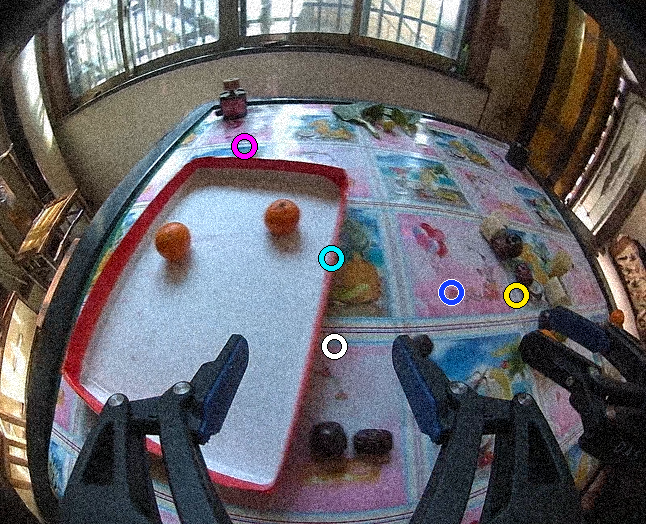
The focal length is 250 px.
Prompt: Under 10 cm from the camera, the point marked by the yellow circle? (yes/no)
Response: no

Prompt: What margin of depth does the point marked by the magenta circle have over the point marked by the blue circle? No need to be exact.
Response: 13 cm

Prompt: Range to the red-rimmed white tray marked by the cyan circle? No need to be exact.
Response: 18 cm

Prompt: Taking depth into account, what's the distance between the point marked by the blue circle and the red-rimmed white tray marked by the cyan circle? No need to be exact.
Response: 12 cm

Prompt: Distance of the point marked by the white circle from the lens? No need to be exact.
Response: 17 cm

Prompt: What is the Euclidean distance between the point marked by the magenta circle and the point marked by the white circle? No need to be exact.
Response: 32 cm

